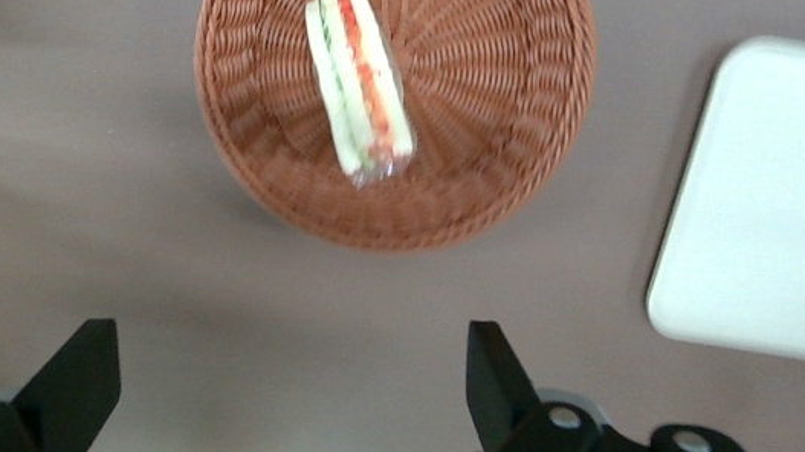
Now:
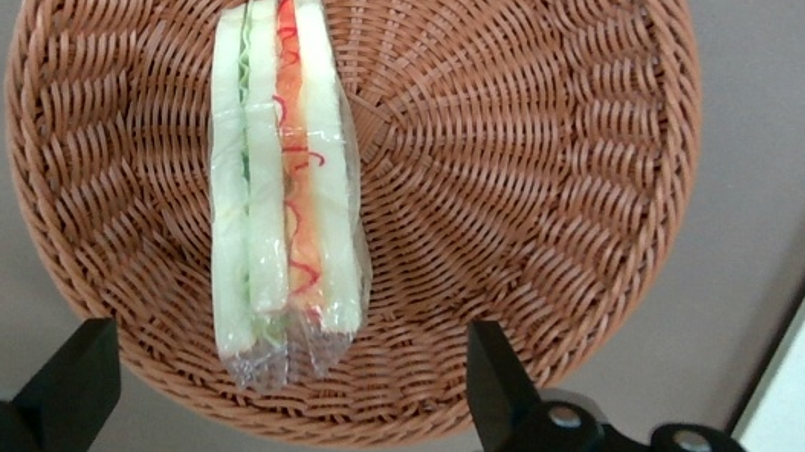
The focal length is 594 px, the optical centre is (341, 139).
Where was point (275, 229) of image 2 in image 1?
[361, 110]
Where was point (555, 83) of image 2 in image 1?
[511, 13]
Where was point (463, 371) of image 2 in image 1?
[481, 197]
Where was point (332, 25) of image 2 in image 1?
[371, 1]
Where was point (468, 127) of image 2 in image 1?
[461, 49]
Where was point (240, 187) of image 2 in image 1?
[338, 94]
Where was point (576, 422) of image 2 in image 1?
on the gripper
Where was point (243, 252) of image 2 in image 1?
[347, 123]
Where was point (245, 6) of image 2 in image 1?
out of view
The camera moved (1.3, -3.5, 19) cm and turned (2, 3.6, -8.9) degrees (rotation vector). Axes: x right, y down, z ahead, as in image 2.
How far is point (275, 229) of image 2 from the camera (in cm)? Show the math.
Match in image 1: (361, 110)
Lens distortion: small
Corrected for the turn = (361, 110) rotated by (-2, -3.6, 8.9) degrees = (326, 131)
Shift in y = 131 - 229 = -98 px
Pixels from centre = 131 - 139 = -8 px
Depth = (focal length * move down - pixels from centre * move ahead) / shift = (594 * (-3.5) - (-8) * 19) / (-98) = (-2079 - (-152)) / (-98) = -1927 / (-98) = 19.7 cm
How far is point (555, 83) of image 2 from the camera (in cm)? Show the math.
Match in image 1: (511, 13)
Lens distortion: small
Corrected for the turn = (511, 13) rotated by (-2, -3.6, 8.9) degrees = (486, 61)
Shift in x = 486 - 555 = -69 px
Pixels from centre = 486 - 341 = 145 px
Depth = (focal length * move right - pixels from centre * move ahead) / shift = (594 * 1.3 - 145 * 19) / (-69) = (772.2 - 2755) / (-69) = -1982.8 / (-69) = 28.7 cm
